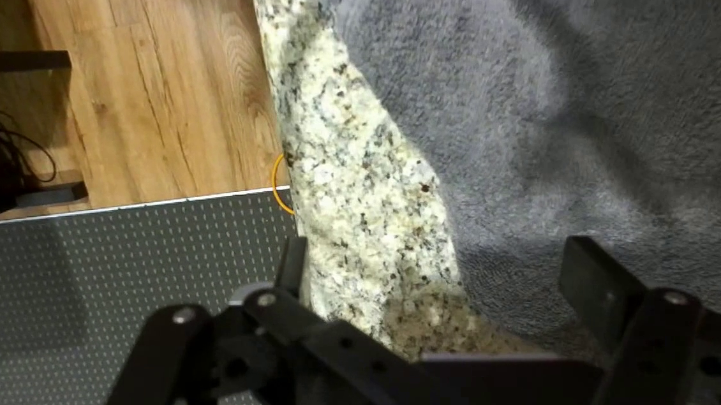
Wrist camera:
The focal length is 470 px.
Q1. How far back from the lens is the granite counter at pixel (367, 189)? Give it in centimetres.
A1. 28.9 cm.

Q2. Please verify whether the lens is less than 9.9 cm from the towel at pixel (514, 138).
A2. No

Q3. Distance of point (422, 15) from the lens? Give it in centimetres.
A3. Maybe 19.7 cm.

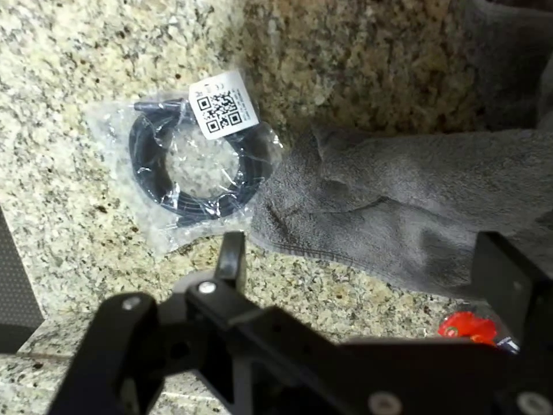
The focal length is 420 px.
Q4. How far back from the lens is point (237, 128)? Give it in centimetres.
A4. 37.3 cm.

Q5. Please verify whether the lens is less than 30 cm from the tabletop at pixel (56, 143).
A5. No

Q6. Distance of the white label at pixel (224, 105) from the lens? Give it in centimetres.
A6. Maybe 36.6 cm.

